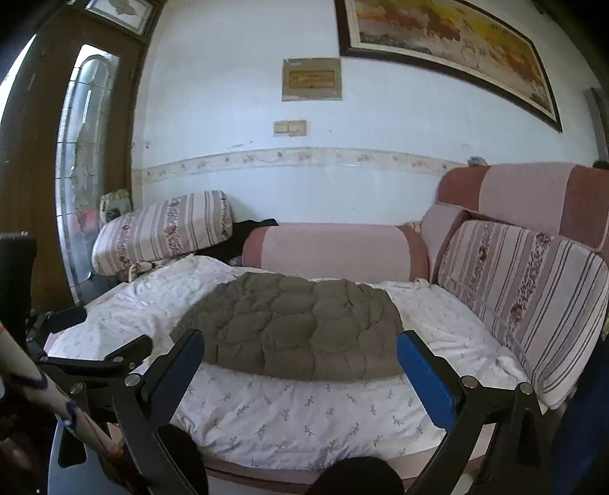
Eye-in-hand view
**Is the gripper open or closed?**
It is open.

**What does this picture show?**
A gripper faces a bed-like surface with a white patterned sheet and a quilted cover, surrounded by pink and striped cushions in a room with pale walls.

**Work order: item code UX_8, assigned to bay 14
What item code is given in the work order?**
The item code is UX_8.

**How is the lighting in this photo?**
The lighting is fairly dim, with the edges of the picture darker than the middle.

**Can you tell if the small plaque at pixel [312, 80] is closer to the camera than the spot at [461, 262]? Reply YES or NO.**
NO

